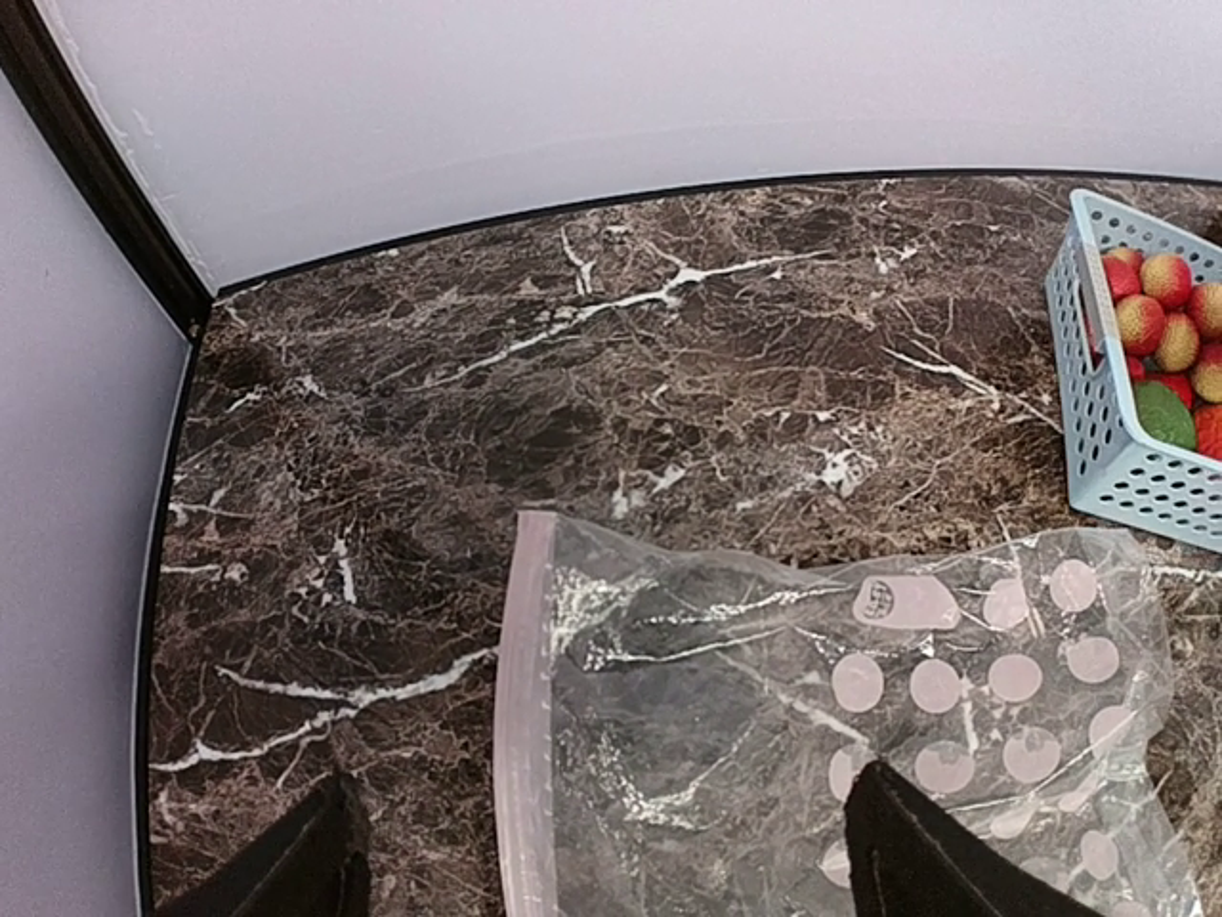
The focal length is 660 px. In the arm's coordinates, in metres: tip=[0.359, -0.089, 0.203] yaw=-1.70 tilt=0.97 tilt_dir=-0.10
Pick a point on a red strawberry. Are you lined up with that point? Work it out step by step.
Red strawberry: pixel (1138, 314)
Spot straight below the gripper: (630, 818)
Error right in the image ≈ 0.314 m
Error up in the image ≈ 0.219 m
Image right, in the arm's axes = (cos(yaw), sin(yaw)) = (cos(-1.70), sin(-1.70)) = (-0.129, -0.992)
Image up, in the arm's axes = (-sin(yaw), cos(yaw)) = (0.992, -0.129)
Move = error right × image right + error up × image up = 0.314 × (-0.129, -0.992) + 0.219 × (0.992, -0.129) = (0.177, -0.340) m
Target = tip + move = (0.359, -0.089) + (0.177, -0.340) = (0.536, -0.429) m
Distance to move = √(0.177² + (-0.340)²) = 0.383 m
Lined up (within 0.02 m)? 0.383 ≥ 0.02, so no
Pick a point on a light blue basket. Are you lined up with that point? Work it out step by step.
Light blue basket: pixel (1131, 478)
Spot straight below the gripper: (630, 818)
Error right in the image ≈ 0.264 m
Error up in the image ≈ 0.123 m
Image right, in the arm's axes = (cos(yaw), sin(yaw)) = (cos(-1.70), sin(-1.70)) = (-0.129, -0.992)
Image up, in the arm's axes = (-sin(yaw), cos(yaw)) = (0.992, -0.129)
Move = error right × image right + error up × image up = 0.264 × (-0.129, -0.992) + 0.123 × (0.992, -0.129) = (0.088, -0.278) m
Target = tip + move = (0.359, -0.089) + (0.088, -0.278) = (0.447, -0.367) m
Distance to move = √(0.088² + (-0.278)²) = 0.292 m
Lined up (within 0.02 m)? 0.292 ≥ 0.02, so no
